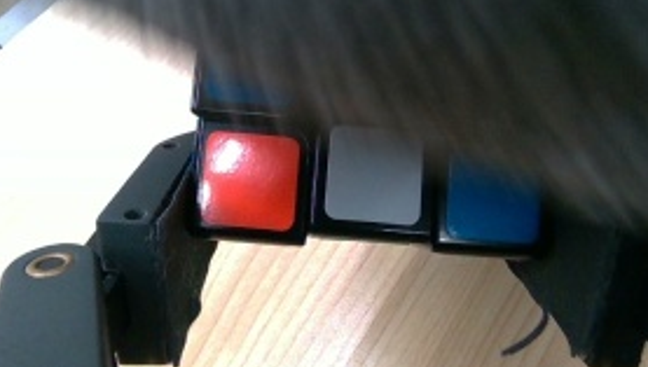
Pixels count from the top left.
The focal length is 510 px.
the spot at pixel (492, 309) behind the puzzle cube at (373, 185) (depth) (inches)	3
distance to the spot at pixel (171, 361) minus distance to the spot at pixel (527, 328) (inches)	-3
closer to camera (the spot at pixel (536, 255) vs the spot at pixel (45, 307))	spot at pixel (45, 307)
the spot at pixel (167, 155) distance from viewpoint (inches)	4
